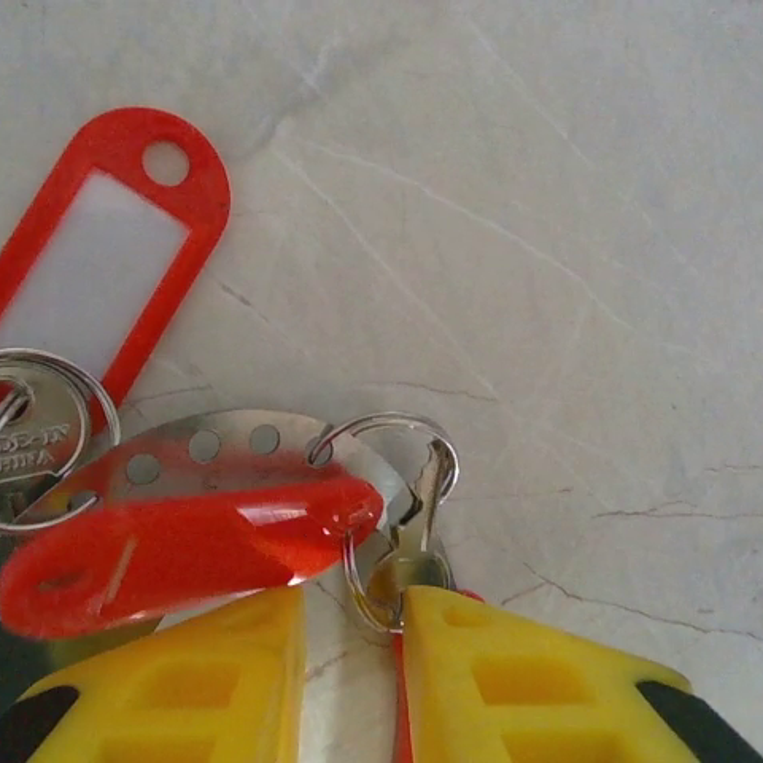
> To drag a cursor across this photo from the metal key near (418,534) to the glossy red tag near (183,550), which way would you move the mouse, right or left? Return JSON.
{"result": "left"}
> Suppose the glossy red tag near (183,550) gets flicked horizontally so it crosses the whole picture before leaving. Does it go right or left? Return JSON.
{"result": "right"}
